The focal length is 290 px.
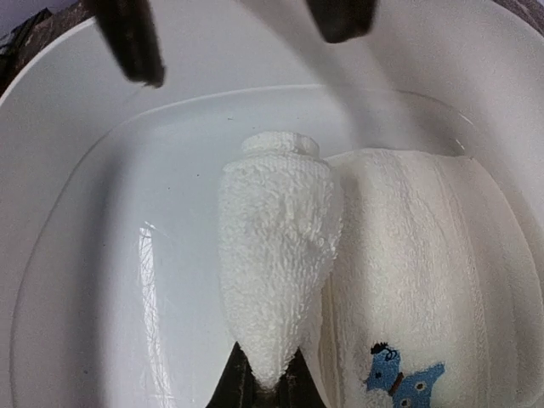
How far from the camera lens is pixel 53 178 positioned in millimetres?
130

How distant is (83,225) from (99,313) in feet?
0.168

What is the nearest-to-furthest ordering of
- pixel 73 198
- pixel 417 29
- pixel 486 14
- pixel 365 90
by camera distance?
pixel 486 14 < pixel 417 29 < pixel 73 198 < pixel 365 90

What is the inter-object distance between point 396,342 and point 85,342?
15.7cm

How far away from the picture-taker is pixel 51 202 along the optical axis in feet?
0.423

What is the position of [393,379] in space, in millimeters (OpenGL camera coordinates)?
(55, -75, -101)

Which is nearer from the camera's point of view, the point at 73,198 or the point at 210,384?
the point at 210,384

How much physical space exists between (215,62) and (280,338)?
0.142 m

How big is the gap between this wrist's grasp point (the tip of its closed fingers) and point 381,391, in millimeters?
57

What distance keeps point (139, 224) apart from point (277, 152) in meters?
0.096

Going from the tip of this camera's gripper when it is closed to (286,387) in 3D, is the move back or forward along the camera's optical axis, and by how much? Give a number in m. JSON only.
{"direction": "back", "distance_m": 0.027}

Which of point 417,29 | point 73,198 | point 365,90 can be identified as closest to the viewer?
point 417,29

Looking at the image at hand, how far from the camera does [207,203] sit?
0.151m

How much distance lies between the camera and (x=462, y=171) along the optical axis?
0.451 ft

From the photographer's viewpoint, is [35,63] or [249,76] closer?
[35,63]

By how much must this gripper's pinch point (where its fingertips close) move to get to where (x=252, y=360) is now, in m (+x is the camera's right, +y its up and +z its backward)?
(-0.004, 0.010, 0.023)

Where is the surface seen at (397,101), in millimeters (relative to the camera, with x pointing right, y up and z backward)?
(82, 64, -160)

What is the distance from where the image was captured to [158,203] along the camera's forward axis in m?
0.155

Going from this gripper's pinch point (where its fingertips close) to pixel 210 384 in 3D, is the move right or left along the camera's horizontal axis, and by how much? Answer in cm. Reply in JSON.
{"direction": "left", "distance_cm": 2.6}

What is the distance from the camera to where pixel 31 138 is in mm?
113

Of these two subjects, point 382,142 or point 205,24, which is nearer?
point 205,24

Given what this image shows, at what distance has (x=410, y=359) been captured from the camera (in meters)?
0.104

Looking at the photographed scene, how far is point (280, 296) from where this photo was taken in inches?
3.08

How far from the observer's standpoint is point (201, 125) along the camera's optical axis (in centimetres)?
16.9

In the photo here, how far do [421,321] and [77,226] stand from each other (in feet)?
0.607

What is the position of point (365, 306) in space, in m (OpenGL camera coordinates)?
(0.044, -0.044, -0.115)

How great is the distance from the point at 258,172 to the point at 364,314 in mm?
75
